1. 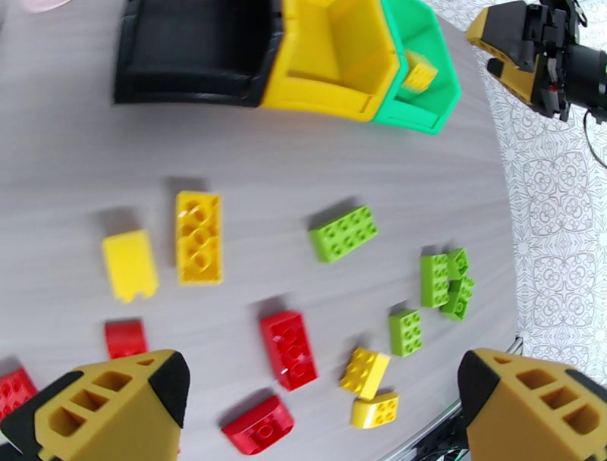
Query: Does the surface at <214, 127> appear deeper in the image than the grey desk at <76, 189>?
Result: Yes
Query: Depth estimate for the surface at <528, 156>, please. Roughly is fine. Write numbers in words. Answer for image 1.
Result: Five hundred sixty-five millimetres
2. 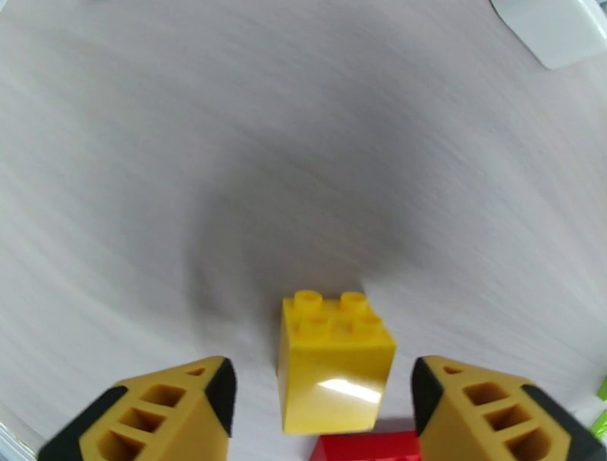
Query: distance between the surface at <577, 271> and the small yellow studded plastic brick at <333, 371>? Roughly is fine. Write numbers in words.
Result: One hundred sixty-four millimetres
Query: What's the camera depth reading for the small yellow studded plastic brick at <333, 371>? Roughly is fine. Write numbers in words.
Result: Eighty-four millimetres
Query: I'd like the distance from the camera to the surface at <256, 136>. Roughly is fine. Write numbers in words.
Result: Ninety-six millimetres
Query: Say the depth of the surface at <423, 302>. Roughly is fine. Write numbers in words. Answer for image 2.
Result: One hundred eighteen millimetres
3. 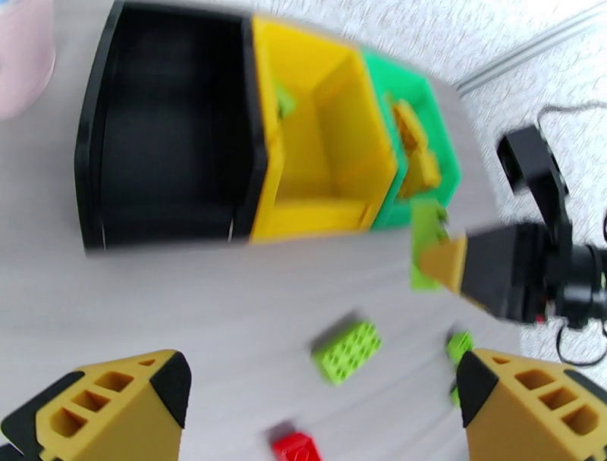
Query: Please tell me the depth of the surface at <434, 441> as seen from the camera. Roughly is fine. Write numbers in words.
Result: Three hundred thirty-one millimetres
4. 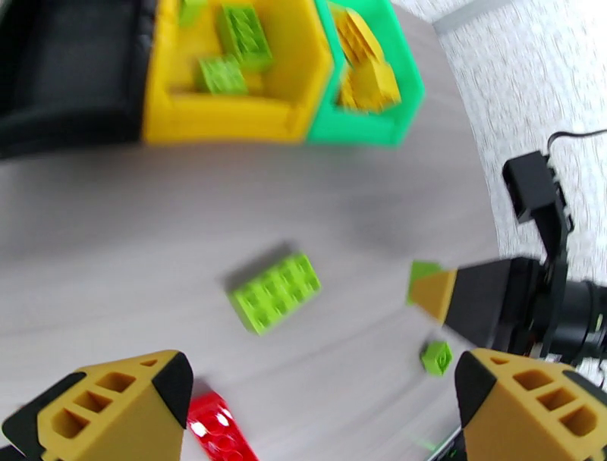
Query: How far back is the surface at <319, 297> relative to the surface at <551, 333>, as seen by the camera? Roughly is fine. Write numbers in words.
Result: One hundred thirty-three millimetres
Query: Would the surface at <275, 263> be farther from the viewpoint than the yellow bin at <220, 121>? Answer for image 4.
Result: Yes
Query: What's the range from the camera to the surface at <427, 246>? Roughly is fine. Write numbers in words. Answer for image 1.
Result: Three hundred ninety-four millimetres
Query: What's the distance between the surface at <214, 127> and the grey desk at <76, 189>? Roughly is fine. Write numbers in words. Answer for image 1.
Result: One hundred twenty-six millimetres
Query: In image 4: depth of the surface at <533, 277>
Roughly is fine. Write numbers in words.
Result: One hundred fifty-two millimetres
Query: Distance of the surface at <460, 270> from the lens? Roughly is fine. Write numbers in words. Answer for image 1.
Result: Four hundred two millimetres
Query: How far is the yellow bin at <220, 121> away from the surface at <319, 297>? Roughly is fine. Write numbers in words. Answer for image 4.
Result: One hundred sixty millimetres
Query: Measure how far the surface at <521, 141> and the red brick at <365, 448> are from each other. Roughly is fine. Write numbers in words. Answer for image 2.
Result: One hundred fifty-nine millimetres
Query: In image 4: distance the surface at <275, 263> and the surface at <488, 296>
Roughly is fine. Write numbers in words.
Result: One hundred fifty-six millimetres
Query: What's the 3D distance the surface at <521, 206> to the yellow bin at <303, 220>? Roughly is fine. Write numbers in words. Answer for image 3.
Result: Five hundred sixty-eight millimetres
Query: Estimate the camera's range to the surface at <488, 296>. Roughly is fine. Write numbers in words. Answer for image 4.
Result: One hundred fifty-nine millimetres
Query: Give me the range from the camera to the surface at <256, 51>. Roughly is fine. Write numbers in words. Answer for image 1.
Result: Two hundred twenty millimetres
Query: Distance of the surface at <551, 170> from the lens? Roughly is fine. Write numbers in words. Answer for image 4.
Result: One hundred seventy-nine millimetres
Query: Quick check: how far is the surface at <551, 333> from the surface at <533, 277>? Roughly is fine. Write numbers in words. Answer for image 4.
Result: Thirty-seven millimetres
